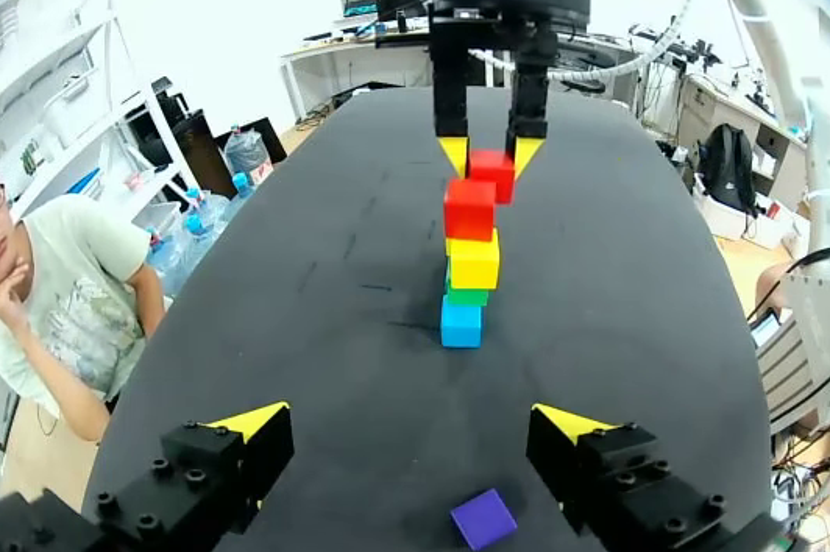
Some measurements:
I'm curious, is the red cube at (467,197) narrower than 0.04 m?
yes
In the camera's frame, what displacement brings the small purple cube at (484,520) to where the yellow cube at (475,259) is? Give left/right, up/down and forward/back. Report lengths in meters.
left: 0.003 m, then up: 0.153 m, then forward: 0.048 m
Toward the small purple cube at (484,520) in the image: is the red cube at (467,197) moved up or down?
down
